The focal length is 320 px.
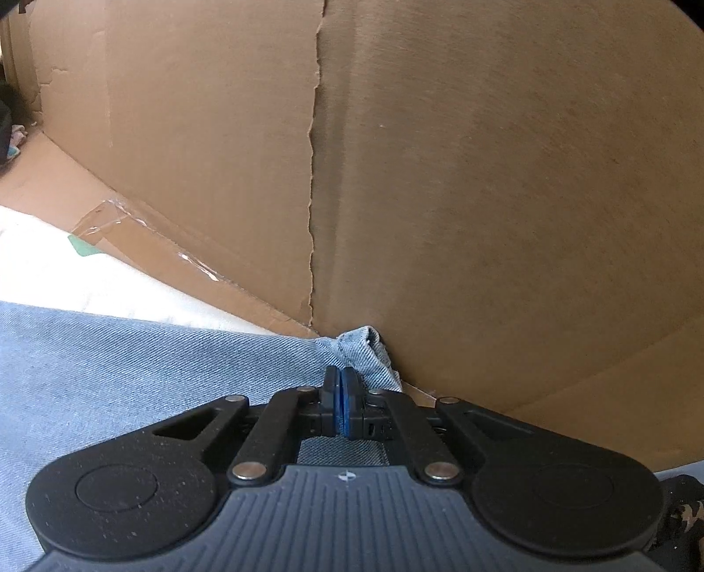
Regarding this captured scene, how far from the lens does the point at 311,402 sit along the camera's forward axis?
9.6 cm

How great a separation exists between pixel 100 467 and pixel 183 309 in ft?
0.43

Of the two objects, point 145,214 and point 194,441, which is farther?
point 145,214

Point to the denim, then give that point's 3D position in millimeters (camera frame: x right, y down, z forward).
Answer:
[132, 365], at (-99, 34, 125)

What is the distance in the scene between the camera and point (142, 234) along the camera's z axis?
0.19 meters

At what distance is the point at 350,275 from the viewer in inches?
4.59

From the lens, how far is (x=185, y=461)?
53 mm

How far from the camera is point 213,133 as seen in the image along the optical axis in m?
0.11

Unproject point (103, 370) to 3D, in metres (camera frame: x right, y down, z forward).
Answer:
(-0.117, 0.037, 0.121)

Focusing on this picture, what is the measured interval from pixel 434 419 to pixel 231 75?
12.4 cm

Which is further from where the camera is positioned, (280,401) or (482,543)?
(280,401)

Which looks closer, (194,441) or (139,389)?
(194,441)

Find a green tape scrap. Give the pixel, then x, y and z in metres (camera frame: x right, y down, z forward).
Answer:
[82,247], at (-0.193, -0.034, 0.178)

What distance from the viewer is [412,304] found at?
0.11 m

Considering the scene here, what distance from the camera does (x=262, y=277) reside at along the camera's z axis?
0.513 ft

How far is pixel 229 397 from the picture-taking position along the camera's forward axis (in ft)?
0.28

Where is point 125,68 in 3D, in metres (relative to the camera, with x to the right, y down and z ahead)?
(-0.116, -0.118, 0.110)

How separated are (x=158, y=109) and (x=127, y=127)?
4.5 cm

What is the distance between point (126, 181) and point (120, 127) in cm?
4.2
